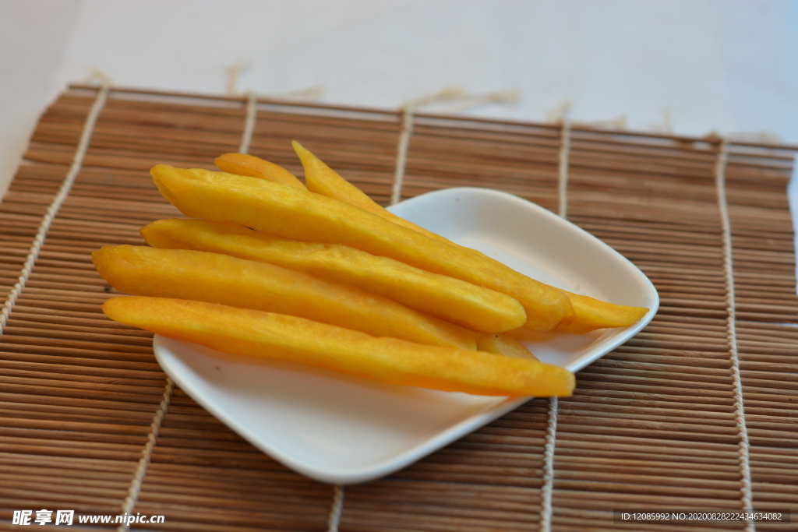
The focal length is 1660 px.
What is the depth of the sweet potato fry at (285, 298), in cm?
44.4
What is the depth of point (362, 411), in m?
0.444
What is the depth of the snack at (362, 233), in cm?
46.8
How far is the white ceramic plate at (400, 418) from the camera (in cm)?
45.3
